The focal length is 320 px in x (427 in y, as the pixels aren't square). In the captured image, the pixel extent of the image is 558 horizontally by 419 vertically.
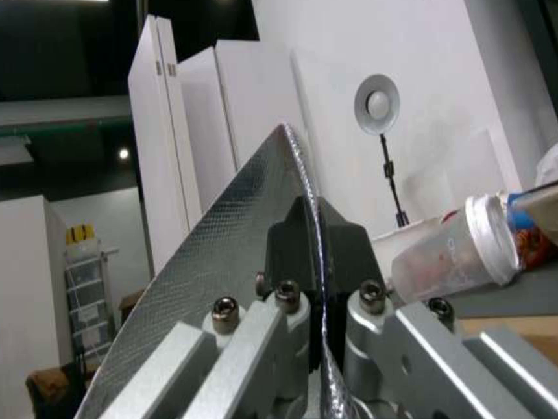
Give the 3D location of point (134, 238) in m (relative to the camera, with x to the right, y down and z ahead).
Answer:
(-2.571, 0.384, 5.691)

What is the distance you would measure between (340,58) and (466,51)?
1.949 ft

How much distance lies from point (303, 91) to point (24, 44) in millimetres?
3933

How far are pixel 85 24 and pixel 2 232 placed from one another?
6.739 feet

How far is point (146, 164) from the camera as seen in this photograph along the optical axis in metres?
1.49

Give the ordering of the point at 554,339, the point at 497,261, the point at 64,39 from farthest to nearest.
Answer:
the point at 64,39 → the point at 497,261 → the point at 554,339

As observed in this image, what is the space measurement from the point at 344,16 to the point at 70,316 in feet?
12.54

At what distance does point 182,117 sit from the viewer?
1309 millimetres

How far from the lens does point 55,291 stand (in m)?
3.27

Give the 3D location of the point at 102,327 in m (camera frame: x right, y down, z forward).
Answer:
(-2.068, 1.037, 3.751)

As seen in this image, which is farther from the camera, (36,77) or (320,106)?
(36,77)

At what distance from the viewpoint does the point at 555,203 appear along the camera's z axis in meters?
0.35

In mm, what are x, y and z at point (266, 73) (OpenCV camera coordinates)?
(-61, -532, 1653)

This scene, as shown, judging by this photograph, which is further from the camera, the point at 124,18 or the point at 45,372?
the point at 124,18

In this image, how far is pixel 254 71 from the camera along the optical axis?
5.319 feet

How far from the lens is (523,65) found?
92.7 centimetres

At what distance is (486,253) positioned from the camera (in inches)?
14.30

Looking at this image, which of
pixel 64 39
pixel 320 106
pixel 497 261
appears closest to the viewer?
pixel 497 261

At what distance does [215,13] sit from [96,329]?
3.34 meters

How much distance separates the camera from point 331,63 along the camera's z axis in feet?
4.81

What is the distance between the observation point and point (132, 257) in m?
5.65

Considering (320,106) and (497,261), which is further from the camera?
(320,106)

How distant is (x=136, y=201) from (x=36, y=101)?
2.22 m
